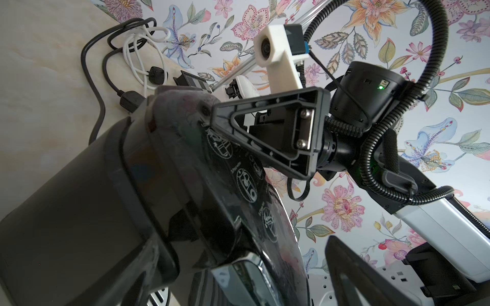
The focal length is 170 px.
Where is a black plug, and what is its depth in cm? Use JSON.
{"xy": [131, 99], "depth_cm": 33.0}
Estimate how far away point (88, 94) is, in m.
0.297
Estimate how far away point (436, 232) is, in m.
0.209
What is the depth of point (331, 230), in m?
0.638
